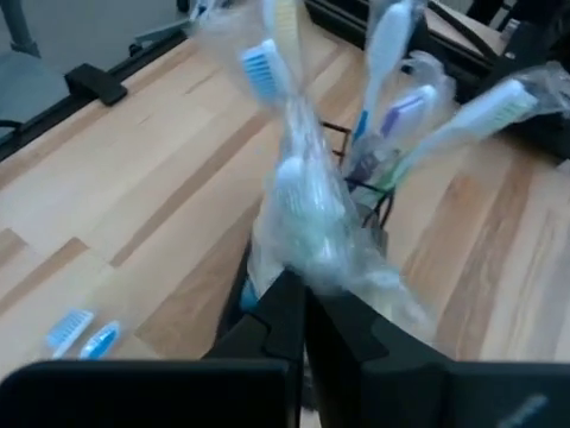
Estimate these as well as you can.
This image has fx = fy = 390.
relative depth point [48, 23] wrt point [336, 96]: 43 inches.
relative depth point [445, 18] wrt point [183, 92]: 6 inches.
point [286, 77] camera depth: 6 inches.
point [172, 249] camera distance: 12 inches.
point [51, 320] depth from viewpoint: 10 inches.
Euclidean distance point [183, 92] to point [336, 96]: 6 inches.
